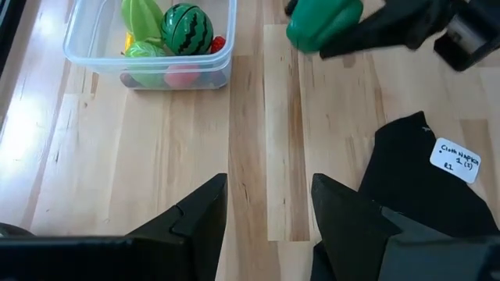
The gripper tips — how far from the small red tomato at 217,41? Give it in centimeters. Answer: 26.3 centimeters
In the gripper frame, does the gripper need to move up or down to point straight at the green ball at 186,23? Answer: Up
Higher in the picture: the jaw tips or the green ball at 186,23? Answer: The green ball at 186,23
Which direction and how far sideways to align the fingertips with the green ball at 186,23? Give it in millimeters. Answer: Left 84 millimeters
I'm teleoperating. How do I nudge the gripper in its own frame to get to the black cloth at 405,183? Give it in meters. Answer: Right 0.152 meters / down 0.076 meters / forward 0.139 meters
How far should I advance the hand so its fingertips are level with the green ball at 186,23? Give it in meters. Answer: 0.214 meters
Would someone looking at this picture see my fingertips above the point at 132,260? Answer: Yes
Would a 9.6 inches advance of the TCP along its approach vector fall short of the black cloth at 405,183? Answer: No
